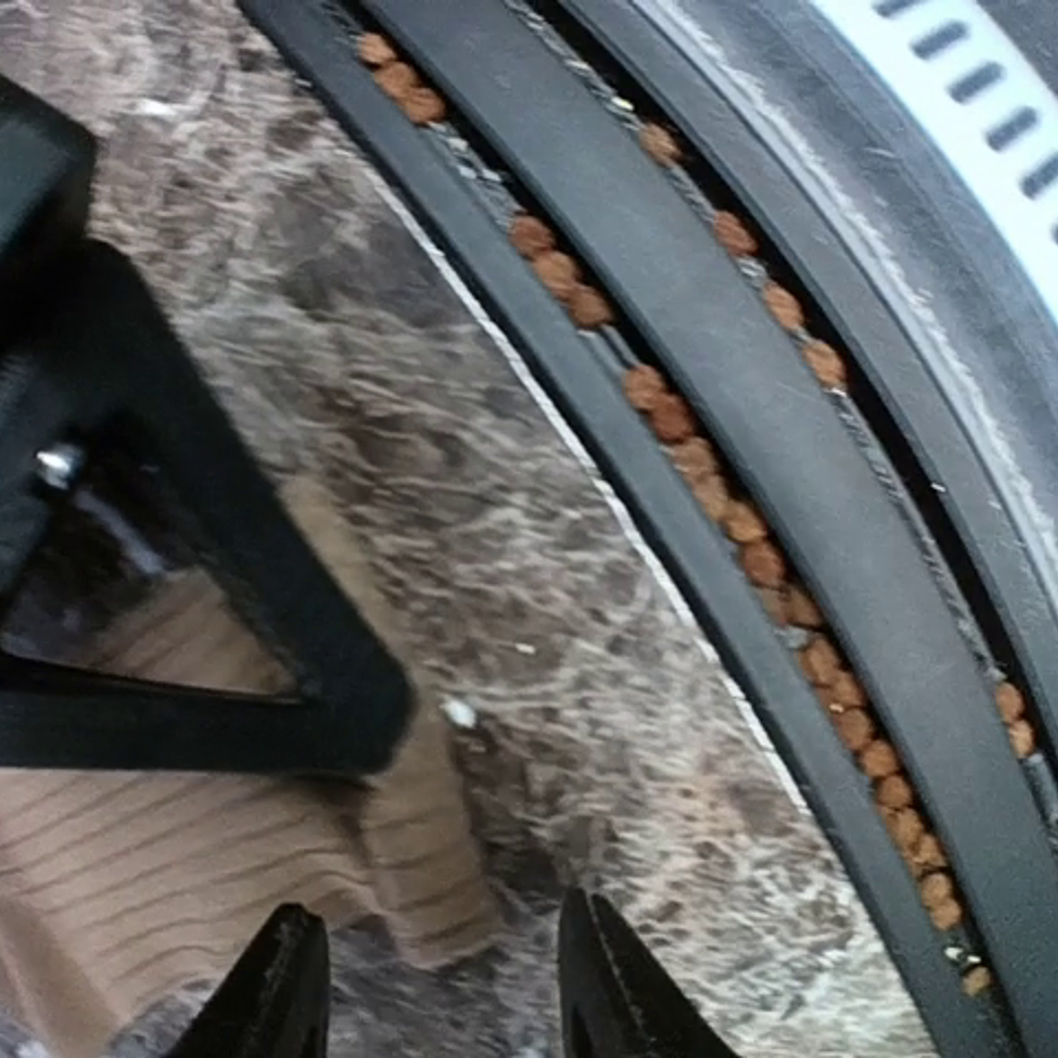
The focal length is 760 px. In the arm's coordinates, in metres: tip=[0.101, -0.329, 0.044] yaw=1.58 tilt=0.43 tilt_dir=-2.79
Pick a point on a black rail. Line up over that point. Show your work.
Black rail: pixel (732, 441)
Spot straight below the gripper: (464, 866)
Error right in the image ≈ 0.045 m
Error up in the image ≈ 0.068 m
Image right, in the arm's axes = (cos(yaw), sin(yaw)) = (cos(1.58), sin(1.58)) = (-0.009, 1.000)
Image up, in the arm's axes = (-sin(yaw), cos(yaw)) = (-1.000, -0.009)
Move = error right × image right + error up × image up = 0.045 × (-0.009, 1.000) + 0.068 × (-1.000, -0.009) = (-0.068, 0.044) m
Target = tip + move = (0.101, -0.329) + (-0.068, 0.044) = (0.033, -0.285) m
Length of the move = √((-0.068)² + 0.044²) = 0.081 m
Lined up before moving (within 0.02 m)? 0.081 ≥ 0.02, so no
